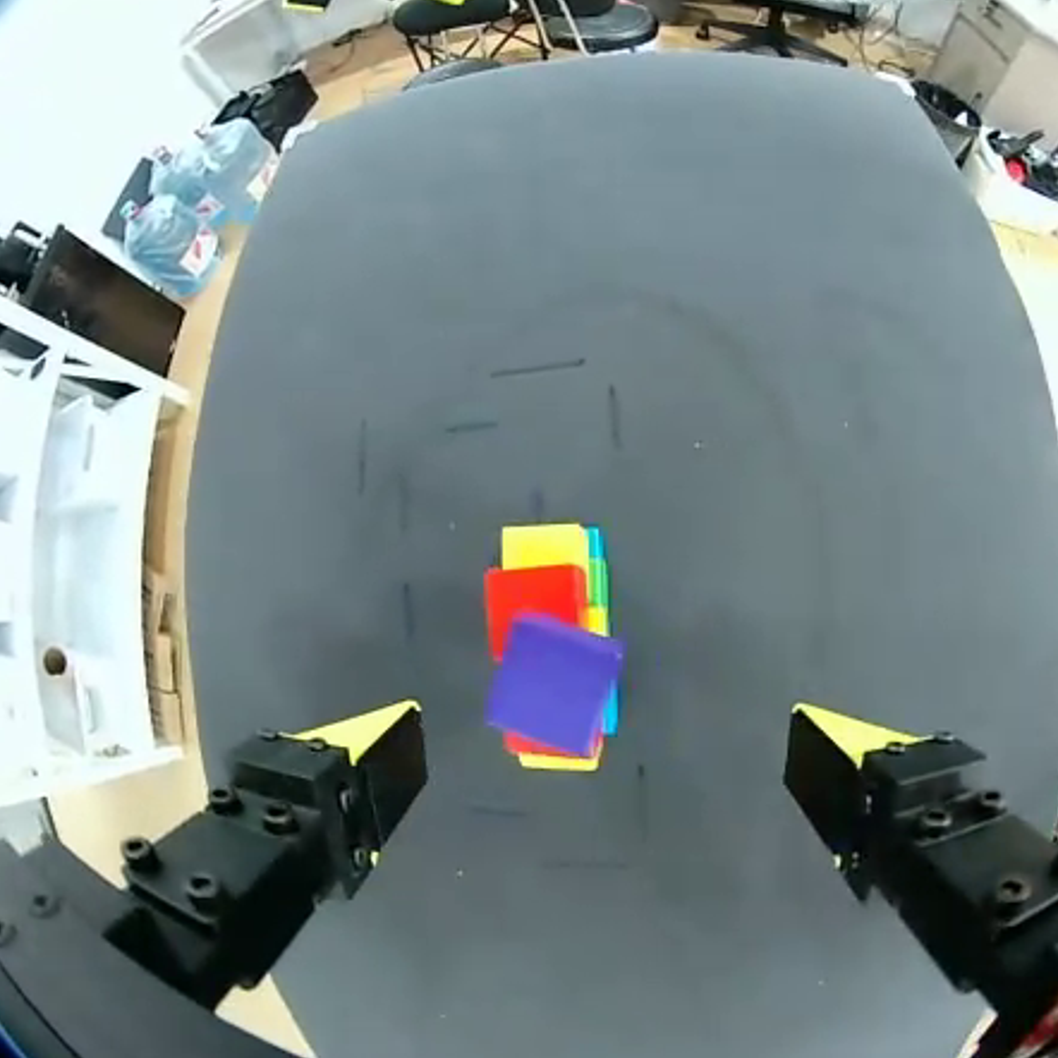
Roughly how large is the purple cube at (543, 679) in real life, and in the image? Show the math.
Actual size ≈ 3.3 cm
Edges: (501, 665), (607, 701)
Size in pixels = √((607 - 501)² + (701 - 665)²) = 112 px
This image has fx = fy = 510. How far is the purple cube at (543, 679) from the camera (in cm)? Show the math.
Depth = focal length × actual size / size in pixels = 510 × 3.3 / 112 = 15.0 cm
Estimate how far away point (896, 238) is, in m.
0.290
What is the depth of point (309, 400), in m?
0.306
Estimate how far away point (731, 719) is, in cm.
25.9
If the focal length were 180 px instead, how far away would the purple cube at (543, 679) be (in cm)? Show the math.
Depth = focal length × actual size / size in pixels = 180 × 3.3 / 112 = 5.3 cm
